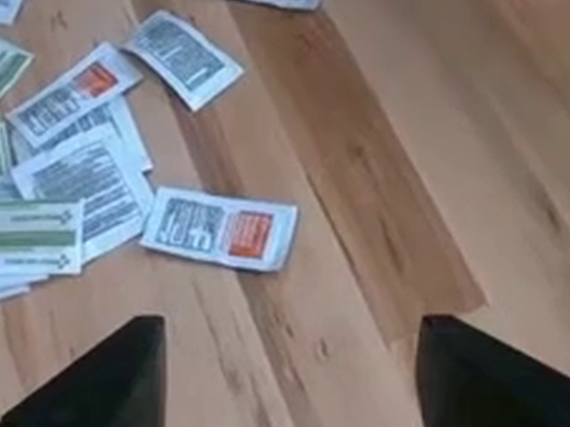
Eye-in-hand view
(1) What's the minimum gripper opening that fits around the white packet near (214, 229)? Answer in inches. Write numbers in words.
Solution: One inch
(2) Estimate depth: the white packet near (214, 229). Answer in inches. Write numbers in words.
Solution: Fourteen inches
